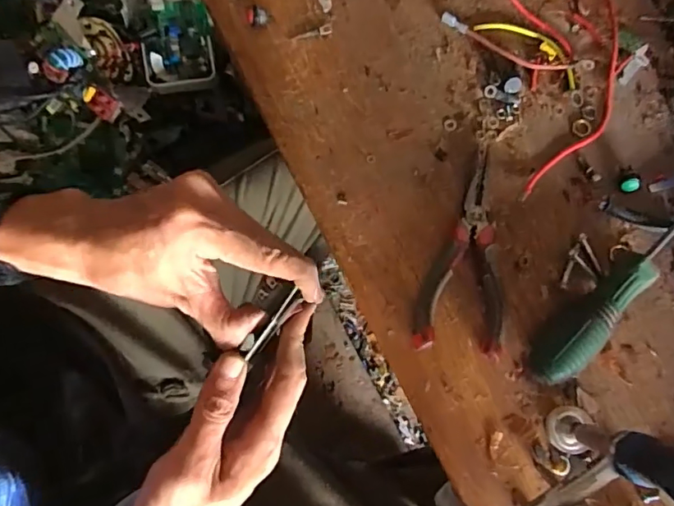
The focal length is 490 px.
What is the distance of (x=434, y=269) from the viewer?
0.346m

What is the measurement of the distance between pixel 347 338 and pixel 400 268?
0.720 metres

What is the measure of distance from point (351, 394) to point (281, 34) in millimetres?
771

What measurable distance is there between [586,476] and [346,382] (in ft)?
2.616

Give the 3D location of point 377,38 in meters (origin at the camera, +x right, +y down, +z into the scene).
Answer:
(0.034, -0.177, 0.401)

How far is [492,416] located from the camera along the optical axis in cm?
32.3

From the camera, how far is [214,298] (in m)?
0.290

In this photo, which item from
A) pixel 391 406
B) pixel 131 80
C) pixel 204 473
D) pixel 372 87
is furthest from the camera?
pixel 391 406

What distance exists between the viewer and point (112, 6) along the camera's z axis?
72.9cm

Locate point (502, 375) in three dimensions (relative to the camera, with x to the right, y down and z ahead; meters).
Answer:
(0.114, 0.084, 0.329)

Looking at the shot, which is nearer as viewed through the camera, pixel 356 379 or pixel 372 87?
pixel 372 87

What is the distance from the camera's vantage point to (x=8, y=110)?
0.618 meters

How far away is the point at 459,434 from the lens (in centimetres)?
32.1

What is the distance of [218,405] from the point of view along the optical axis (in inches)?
10.73

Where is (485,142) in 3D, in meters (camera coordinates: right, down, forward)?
(0.115, -0.085, 0.372)

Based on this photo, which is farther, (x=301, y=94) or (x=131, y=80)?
(x=131, y=80)

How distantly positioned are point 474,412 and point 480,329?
5.6 cm

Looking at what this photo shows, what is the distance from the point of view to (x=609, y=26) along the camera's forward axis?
39.5cm

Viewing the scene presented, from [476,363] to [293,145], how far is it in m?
0.211

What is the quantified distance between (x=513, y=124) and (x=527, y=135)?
0.047 feet

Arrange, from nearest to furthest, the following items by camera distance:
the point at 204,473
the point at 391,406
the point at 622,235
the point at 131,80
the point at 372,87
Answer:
1. the point at 204,473
2. the point at 622,235
3. the point at 372,87
4. the point at 131,80
5. the point at 391,406

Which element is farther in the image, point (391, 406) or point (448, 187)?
point (391, 406)

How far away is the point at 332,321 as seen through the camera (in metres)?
1.036
